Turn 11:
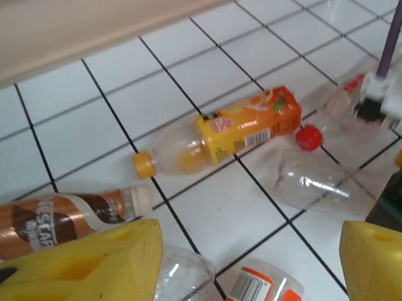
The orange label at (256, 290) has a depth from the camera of 251 millimetres.
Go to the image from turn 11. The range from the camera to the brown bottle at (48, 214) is 292 millimetres.
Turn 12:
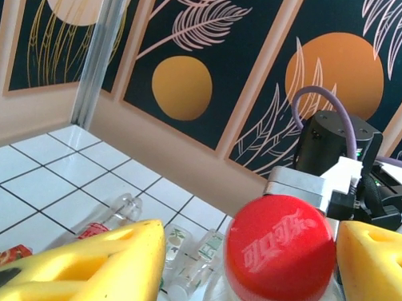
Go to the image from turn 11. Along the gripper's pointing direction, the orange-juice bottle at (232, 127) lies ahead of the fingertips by 248 millimetres.
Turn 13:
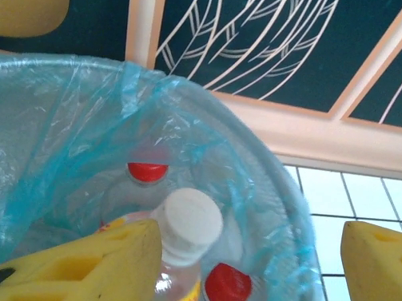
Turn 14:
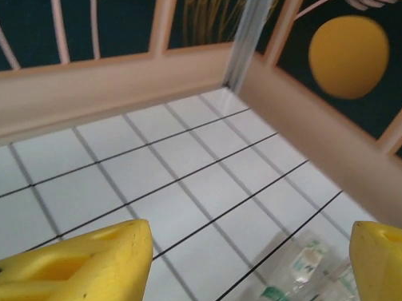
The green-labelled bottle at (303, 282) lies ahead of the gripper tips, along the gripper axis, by 220 millimetres.
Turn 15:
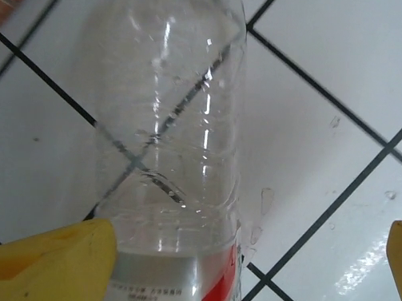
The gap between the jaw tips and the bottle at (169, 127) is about 102 millimetres.
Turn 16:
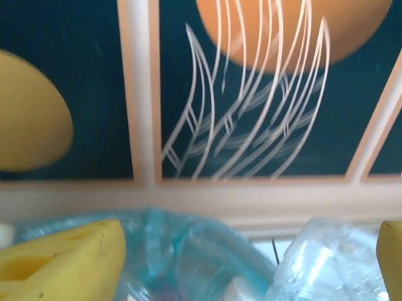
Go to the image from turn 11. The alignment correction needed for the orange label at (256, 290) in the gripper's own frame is 6 millimetres to the right and 161 millimetres down.
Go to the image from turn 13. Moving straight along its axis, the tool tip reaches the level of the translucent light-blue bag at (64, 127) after 128 millimetres.
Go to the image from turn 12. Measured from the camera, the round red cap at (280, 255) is 84 millimetres away.
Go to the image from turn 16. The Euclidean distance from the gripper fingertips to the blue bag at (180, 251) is 153 millimetres.
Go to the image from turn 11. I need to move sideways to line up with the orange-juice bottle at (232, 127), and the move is 19 millimetres to the left.
